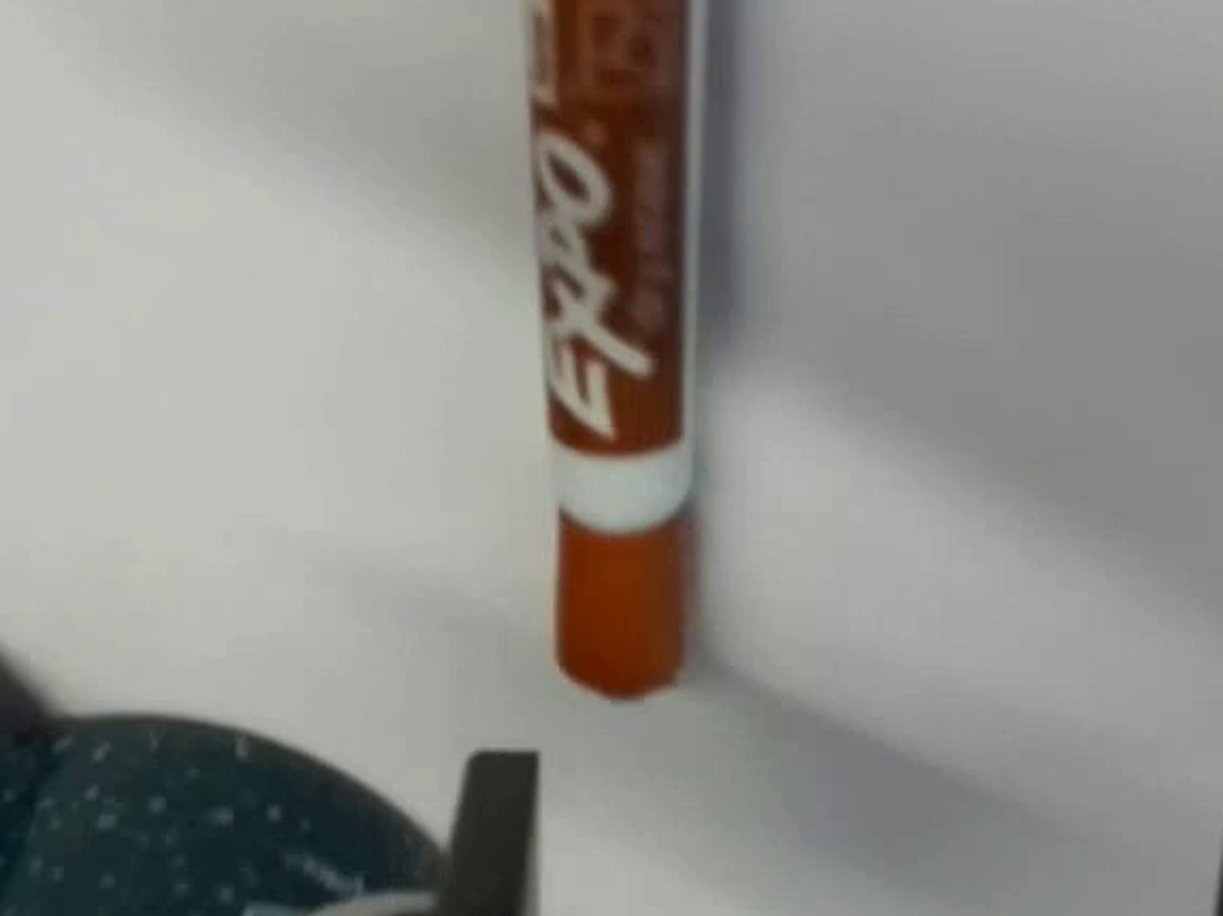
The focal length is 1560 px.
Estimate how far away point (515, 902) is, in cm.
12.9
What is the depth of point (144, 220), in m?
0.183
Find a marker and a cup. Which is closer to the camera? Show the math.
Marker: at (617, 244), depth ≈ 15.8 cm
Cup: at (171, 842), depth ≈ 20.7 cm
Comparison: 15.8 < 20.7
Closer: marker
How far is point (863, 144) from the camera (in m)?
0.164
